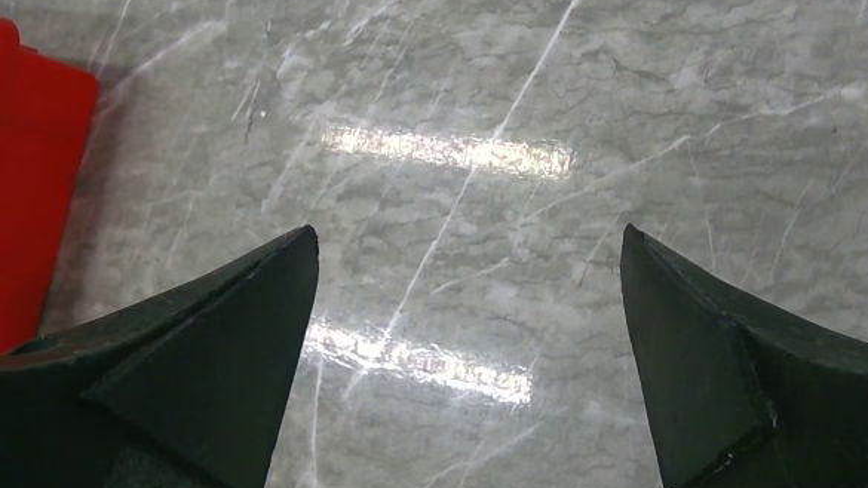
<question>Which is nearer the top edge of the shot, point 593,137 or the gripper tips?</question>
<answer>point 593,137</answer>
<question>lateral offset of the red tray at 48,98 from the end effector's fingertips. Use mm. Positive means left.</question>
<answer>271</answer>
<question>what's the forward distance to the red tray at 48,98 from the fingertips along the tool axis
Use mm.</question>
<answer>183</answer>
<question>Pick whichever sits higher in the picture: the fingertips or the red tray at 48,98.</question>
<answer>the red tray at 48,98</answer>
